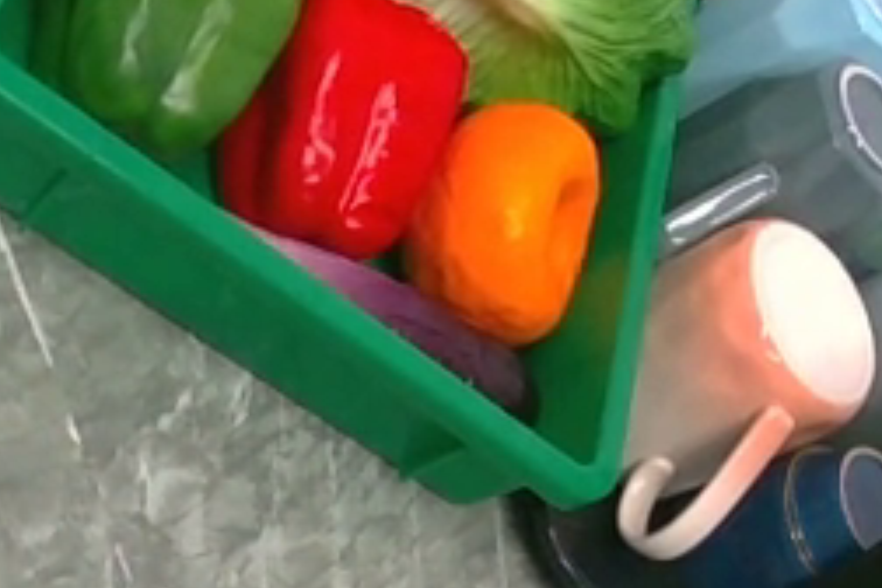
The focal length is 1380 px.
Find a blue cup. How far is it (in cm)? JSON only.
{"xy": [820, 502], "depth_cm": 49.5}
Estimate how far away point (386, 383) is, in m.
0.410
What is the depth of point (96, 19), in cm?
38.6
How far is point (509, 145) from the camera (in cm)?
45.5
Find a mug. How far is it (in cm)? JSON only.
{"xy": [761, 327], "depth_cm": 47.6}
